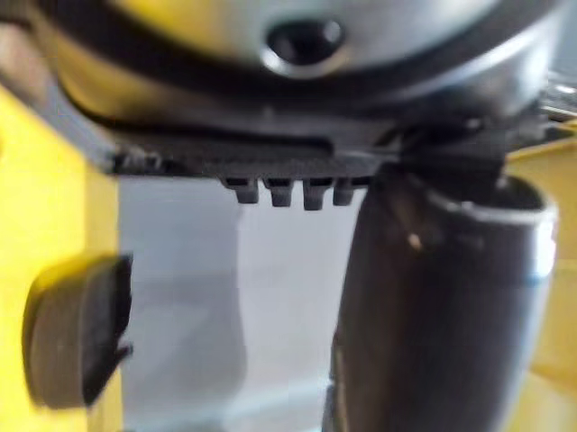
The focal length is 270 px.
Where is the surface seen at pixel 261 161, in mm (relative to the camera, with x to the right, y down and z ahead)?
(-9, -17, 64)

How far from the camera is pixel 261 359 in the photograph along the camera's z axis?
0.900 metres

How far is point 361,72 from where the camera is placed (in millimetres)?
39

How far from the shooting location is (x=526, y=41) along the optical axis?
0.036 meters

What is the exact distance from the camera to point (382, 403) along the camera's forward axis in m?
0.059

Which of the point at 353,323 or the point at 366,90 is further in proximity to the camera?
the point at 353,323

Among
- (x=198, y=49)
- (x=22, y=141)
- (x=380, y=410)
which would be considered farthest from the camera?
(x=22, y=141)

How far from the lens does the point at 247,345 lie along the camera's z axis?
34.94 inches

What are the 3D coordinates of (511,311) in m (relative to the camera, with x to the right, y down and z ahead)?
(0.033, 0.012, 0.042)

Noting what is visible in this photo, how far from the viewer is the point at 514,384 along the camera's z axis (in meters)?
0.046

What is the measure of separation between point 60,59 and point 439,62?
0.052m

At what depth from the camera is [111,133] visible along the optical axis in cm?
4.5

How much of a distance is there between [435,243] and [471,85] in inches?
0.97

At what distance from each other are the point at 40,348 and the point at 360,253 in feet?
1.004

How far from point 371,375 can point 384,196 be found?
1.53 inches

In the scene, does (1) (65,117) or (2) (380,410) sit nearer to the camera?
(2) (380,410)

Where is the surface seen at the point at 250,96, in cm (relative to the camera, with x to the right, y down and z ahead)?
(-0.8, -2.0, 4.0)

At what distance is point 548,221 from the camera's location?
0.131 ft

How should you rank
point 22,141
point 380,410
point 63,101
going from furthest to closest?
point 63,101, point 22,141, point 380,410

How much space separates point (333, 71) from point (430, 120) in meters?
0.019

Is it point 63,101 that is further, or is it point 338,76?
point 63,101

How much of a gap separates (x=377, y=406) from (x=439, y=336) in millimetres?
26

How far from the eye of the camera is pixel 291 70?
3.9 cm
